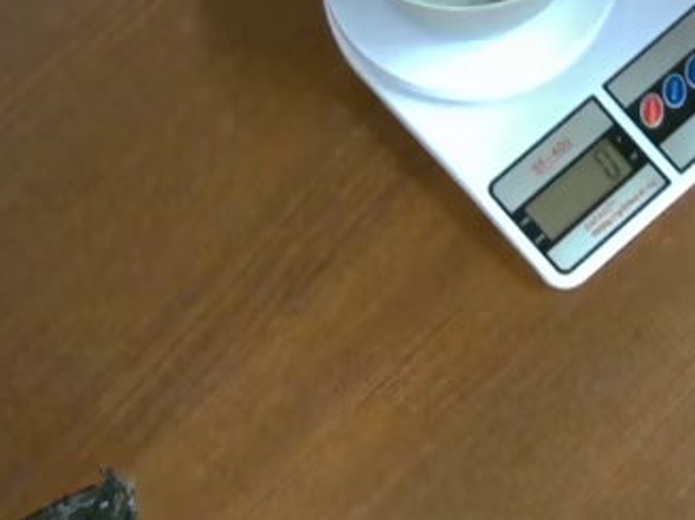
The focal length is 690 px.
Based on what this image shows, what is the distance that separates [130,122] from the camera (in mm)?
389

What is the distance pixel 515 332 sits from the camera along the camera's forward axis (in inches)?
12.69

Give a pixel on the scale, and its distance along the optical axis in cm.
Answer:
(640, 139), 30.7 cm

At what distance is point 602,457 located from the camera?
0.993 feet

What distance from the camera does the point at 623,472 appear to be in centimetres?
29.9

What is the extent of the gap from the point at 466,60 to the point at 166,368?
0.681 ft

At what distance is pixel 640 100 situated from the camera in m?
0.308

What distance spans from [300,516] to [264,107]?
0.677ft

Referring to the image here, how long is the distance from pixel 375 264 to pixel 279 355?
0.065 metres

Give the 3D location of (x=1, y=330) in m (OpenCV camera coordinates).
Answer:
(-0.173, 0.036, 0.384)

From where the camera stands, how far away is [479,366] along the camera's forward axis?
1.061 ft

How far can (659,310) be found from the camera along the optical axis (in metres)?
0.308

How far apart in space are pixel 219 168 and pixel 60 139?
0.090 m

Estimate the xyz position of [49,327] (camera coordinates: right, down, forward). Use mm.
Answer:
(-148, 35, 378)

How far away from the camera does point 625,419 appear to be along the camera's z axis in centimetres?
30.3

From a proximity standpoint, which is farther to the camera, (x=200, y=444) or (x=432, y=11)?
(x=200, y=444)

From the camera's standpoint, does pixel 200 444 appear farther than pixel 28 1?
No

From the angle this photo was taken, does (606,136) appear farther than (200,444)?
No
